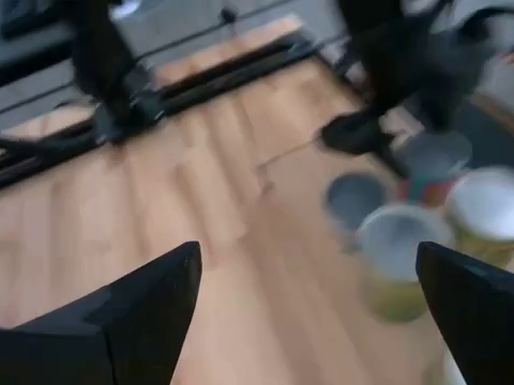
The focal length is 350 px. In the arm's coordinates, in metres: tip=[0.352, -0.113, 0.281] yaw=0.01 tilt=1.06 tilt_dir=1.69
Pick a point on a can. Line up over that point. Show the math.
Can: at (499, 208)
Where the gripper would land: below the picture
Gap right in the picture ≈ 0.136 m
Gap up in the picture ≈ 0.114 m
Picture right, in the arm's axes = (cos(yaw), sin(yaw)) = (cos(0.01), sin(0.01)) = (1.000, 0.010)
Picture up, in the arm's axes = (-sin(yaw), cos(yaw)) = (-0.010, 1.000)
Move = gap right × picture right + gap up × picture up = 0.136 × (1.000, 0.010) + 0.114 × (-0.010, 1.000) = (0.135, 0.115) m
Target = tip + move = (0.352, -0.113) + (0.135, 0.115) = (0.487, 0.002) m
Distance to move = √(0.135² + 0.115²) = 0.177 m
Lined up to begin with (within 0.02 m)? 0.177 ≥ 0.02, so no
